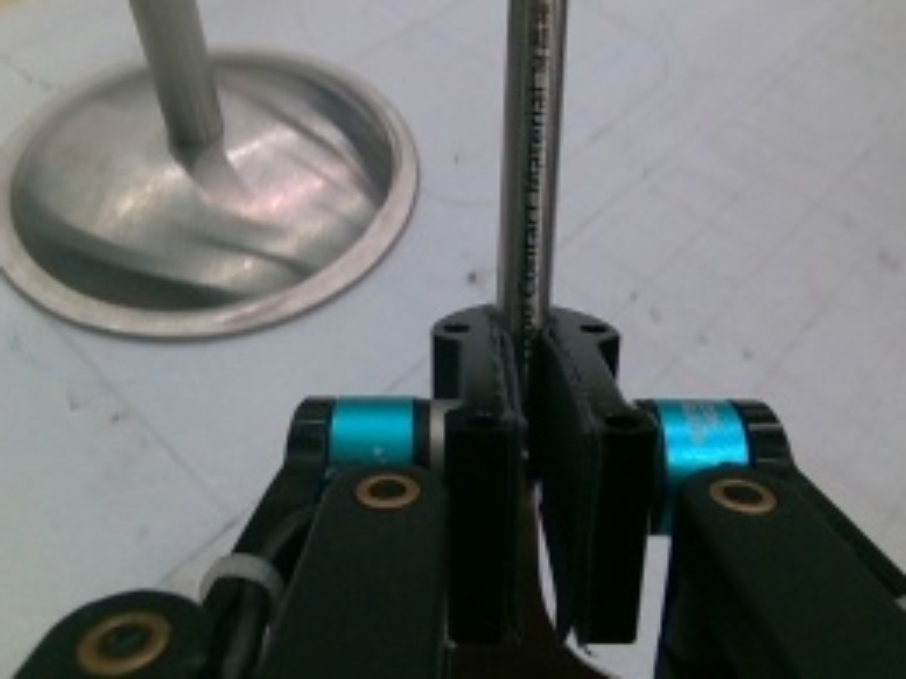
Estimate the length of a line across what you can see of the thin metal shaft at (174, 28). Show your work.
Actual size ≈ 1.7 cm
Edges: (141, 38), (198, 22)
Size in pixels = sqrt((198 - 141)^2 + (38 - 22)^2) = 59 px
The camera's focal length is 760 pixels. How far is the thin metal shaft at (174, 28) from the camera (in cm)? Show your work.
Distance from the camera = focal length * actual size / size in pixels = 760 * 1.7 / 59 = 21.9 cm
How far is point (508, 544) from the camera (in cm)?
8.0
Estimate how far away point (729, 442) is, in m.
0.080
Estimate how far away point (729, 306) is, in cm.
24.9
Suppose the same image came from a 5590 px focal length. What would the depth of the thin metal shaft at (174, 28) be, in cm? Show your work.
Distance from the camera = focal length * actual size / size in pixels = 5590 * 1.7 / 59 = 161.1 cm
